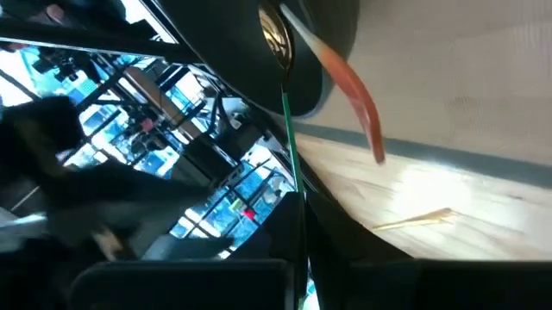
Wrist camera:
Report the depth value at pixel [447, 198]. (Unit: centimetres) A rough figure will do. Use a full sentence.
The distance from the camera to pixel [447, 198] is 29 centimeters.
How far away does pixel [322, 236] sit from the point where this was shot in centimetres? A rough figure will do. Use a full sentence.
Pixel [322, 236] sits 8 centimeters from the camera.
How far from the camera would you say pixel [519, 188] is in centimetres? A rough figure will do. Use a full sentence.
The depth at pixel [519, 188] is 21 centimeters.
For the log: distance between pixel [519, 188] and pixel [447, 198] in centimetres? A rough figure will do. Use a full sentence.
The segment joining pixel [519, 188] and pixel [447, 198] has a length of 8 centimeters.
